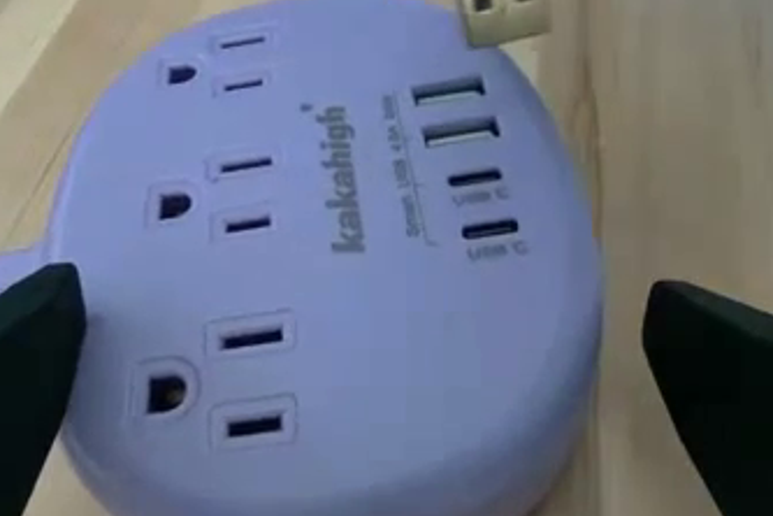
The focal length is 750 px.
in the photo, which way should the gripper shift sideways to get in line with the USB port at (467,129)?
right

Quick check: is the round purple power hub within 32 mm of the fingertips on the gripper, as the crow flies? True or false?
true

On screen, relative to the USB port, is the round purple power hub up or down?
down

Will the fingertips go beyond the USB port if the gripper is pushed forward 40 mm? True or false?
true

